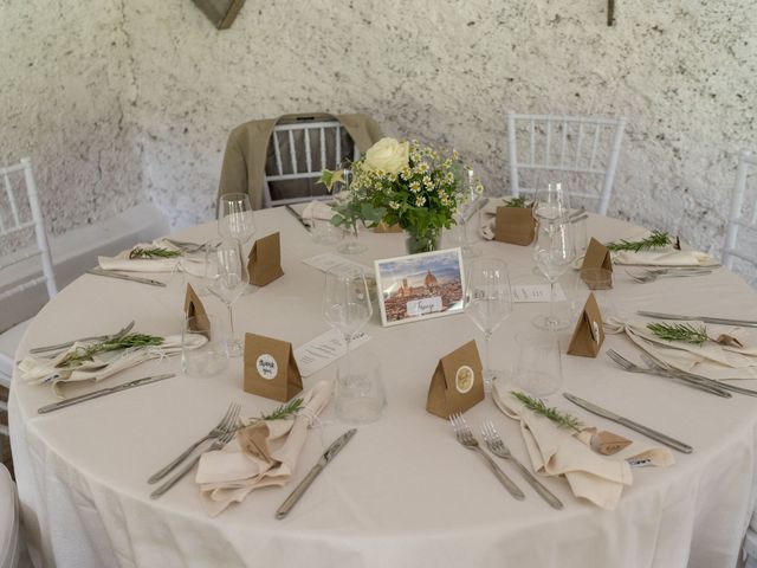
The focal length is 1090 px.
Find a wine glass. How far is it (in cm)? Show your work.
Position in the image: (487, 303)
Endpoints: (487, 258), (487, 392)
Size in the image = 392 - 258 = 134 px
Physical size ≈ 19.3 cm
Distance from the camera = focal length · physical size / size in the image = 1090 · 19.3 / 134 = 157.0 cm
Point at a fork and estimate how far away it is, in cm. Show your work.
Position in the image: (666, 374)
Endpoints: (607, 354), (730, 395)
Size in the image = √((730 - 607)² + (395 - 354)²) = 130 px
Physical size ≈ 19.0 cm
Distance from the camera = focal length · physical size / size in the image = 1090 · 19.0 / 130 = 159.3 cm
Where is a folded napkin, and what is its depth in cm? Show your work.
Position in the image: (99, 362)
Endpoints: (21, 376), (206, 341)
Size in the image = √((206 - 21)² + (376 - 341)²) = 188 px
Physical size ≈ 27.5 cm
Distance from the camera = focal length · physical size / size in the image = 1090 · 27.5 / 188 = 159.4 cm
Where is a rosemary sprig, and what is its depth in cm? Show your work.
Position in the image: (109, 347)
Endpoints: (56, 366), (162, 337)
Size in the image = √((162 - 56)² + (366 - 337)²) = 110 px
Physical size ≈ 16.7 cm
Distance from the camera = focal length · physical size / size in the image = 1090 · 16.7 / 110 = 165.5 cm
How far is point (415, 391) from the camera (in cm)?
155.4
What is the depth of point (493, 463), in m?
1.40
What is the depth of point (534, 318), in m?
1.76
